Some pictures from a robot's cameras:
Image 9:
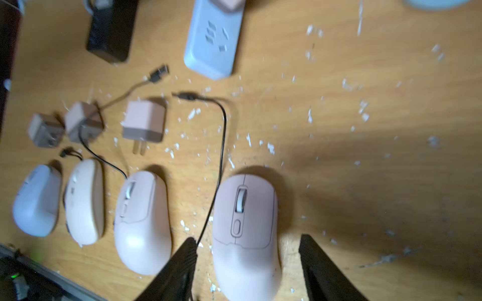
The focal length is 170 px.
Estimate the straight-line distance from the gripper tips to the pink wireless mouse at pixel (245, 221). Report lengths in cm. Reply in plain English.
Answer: Close to 3.7 cm.
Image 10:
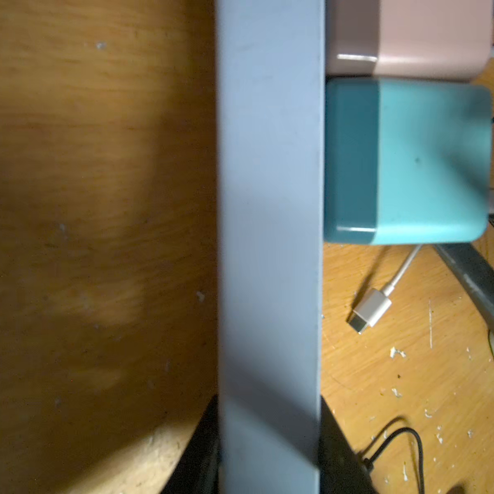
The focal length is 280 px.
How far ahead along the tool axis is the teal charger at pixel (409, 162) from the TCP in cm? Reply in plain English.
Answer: Estimated 0.7 cm.
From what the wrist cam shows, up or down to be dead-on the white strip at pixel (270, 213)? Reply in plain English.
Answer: Up, in the image.
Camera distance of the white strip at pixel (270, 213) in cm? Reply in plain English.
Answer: Depth: 6.6 cm.
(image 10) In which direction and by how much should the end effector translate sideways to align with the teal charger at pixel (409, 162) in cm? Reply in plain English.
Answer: My estimate is 3.6 cm right.
